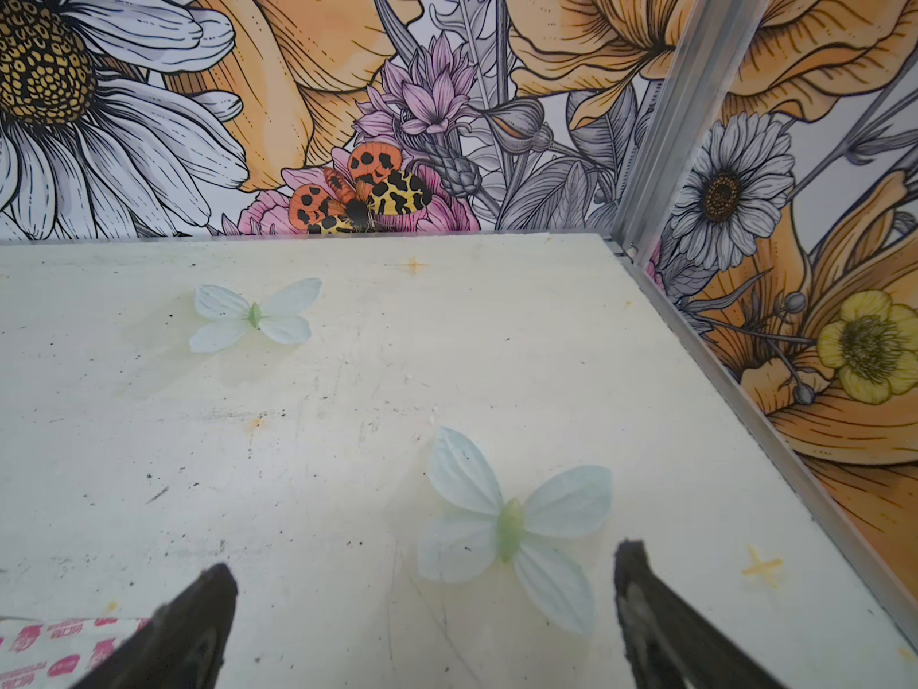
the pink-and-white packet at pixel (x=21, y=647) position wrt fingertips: 16.8 centimetres to the left, 8.5 centimetres down, 3.4 centimetres forward
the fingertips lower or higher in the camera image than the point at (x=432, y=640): higher
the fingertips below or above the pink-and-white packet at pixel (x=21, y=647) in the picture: above
